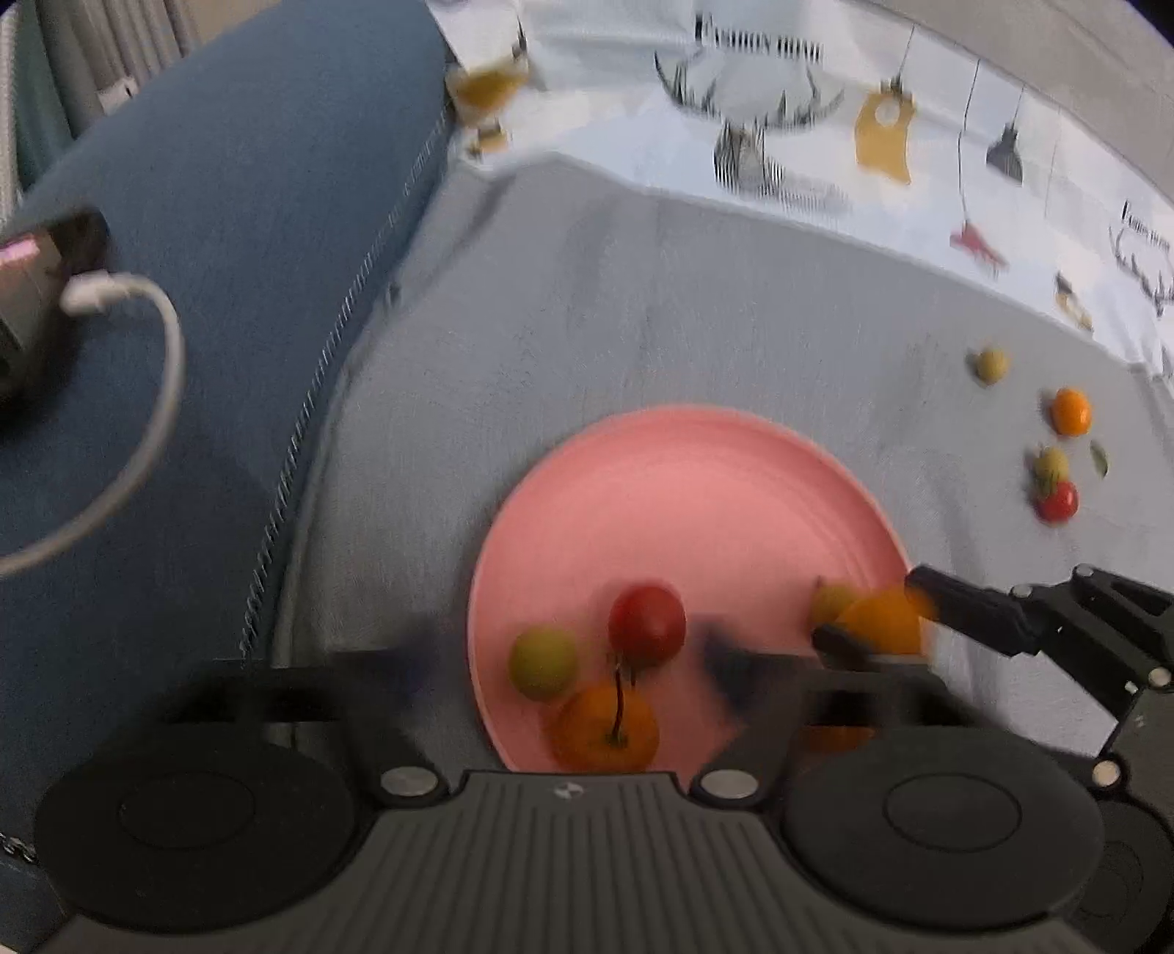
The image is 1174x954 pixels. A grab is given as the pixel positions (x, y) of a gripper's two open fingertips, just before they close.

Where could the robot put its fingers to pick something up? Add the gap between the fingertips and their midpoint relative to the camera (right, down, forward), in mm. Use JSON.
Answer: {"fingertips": [[969, 344], [1007, 390]], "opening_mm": 45, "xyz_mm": [309, -92, 312]}

